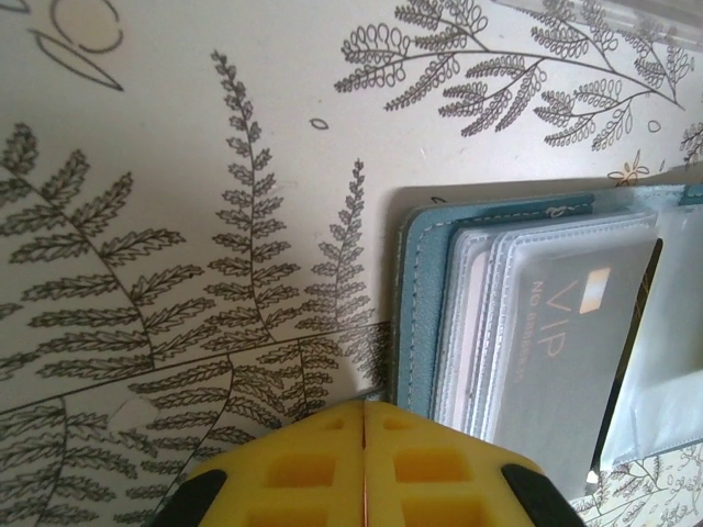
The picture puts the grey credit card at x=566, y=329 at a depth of 10.1 cm.
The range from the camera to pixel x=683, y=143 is 12.8 cm.
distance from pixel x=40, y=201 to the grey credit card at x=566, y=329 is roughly 10.5 cm
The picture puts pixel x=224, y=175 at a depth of 6.6 cm.
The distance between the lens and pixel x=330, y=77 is 7.0 cm.
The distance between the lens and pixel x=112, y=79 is 5.6 cm.
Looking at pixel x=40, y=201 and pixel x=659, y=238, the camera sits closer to pixel x=40, y=201.
